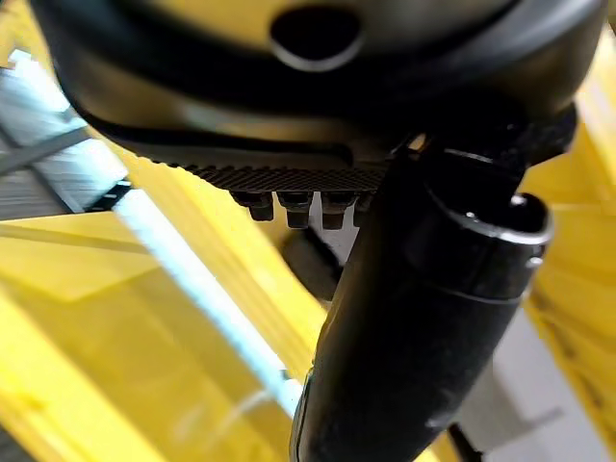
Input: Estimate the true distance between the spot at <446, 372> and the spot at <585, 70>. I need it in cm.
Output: 6.1 cm
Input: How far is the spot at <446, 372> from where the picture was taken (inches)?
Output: 2.4 in
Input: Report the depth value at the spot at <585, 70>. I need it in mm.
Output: 49 mm
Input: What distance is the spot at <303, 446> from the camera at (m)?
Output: 0.085 m
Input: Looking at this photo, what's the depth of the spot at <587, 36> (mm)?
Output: 43 mm
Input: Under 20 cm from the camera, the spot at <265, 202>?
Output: yes
